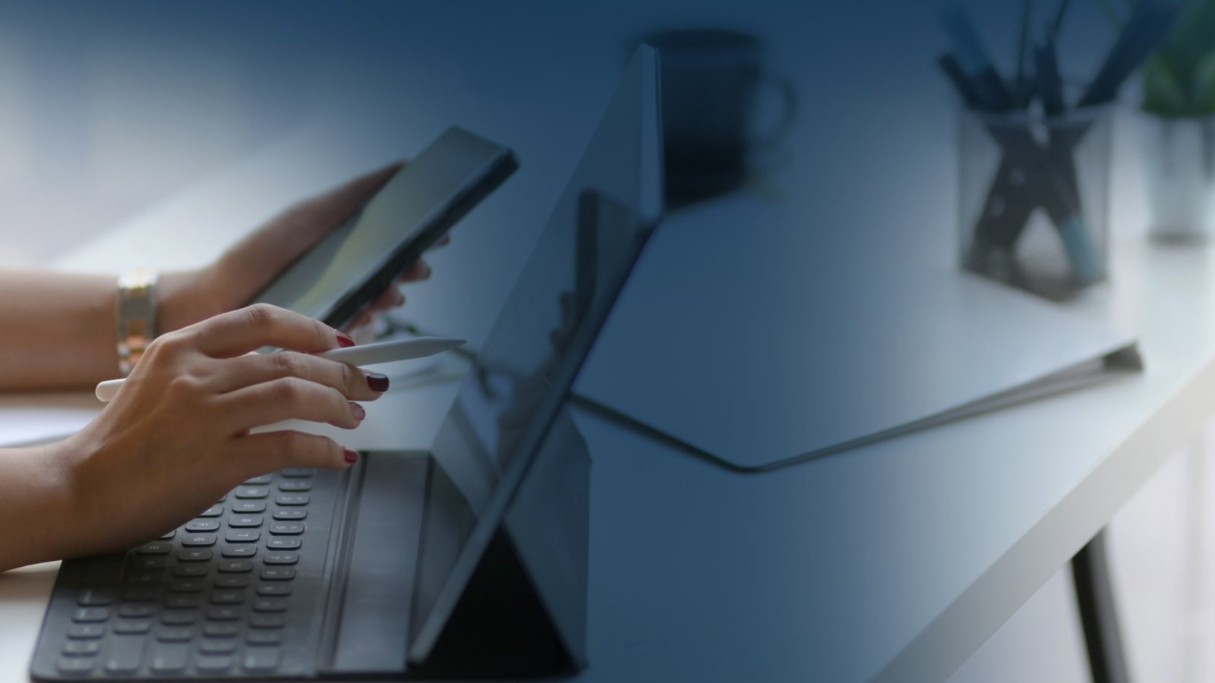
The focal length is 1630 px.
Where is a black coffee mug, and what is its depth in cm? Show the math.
Location: (714, 109)
Edges: (710, 196), (716, 29)
Apparent size = √((716 - 710)² + (196 - 29)²) = 167 px
True size ≈ 9.5 cm
Distance from the camera = focal length · true size / apparent size = 1630 · 9.5 / 167 = 92.7 cm
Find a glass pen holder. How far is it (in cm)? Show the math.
Location: (1036, 197)
Edges: (1026, 112), (1045, 297)
Apparent size = √((1045 - 1026)² + (297 - 112)²) = 186 px
True size ≈ 9.8 cm
Distance from the camera = focal length · true size / apparent size = 1630 · 9.8 / 186 = 85.9 cm
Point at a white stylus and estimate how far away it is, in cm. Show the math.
Location: (348, 355)
Edges: (96, 391), (461, 341)
Apparent size = √((461 - 96)² + (391 - 341)²) = 368 px
True size ≈ 14.8 cm
Distance from the camera = focal length · true size / apparent size = 1630 · 14.8 / 368 = 65.6 cm
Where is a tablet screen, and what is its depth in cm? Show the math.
Location: (538, 354)
Edges: (416, 660), (654, 58)
Apparent size = √((654 - 416)² + (660 - 58)²) = 647 px
True size ≈ 24.0 cm
Distance from the camera = focal length · true size / apparent size = 1630 · 24.0 / 647 = 60.5 cm
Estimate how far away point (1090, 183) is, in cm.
85.1
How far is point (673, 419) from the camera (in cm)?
73.7
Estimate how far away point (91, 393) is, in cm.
77.3
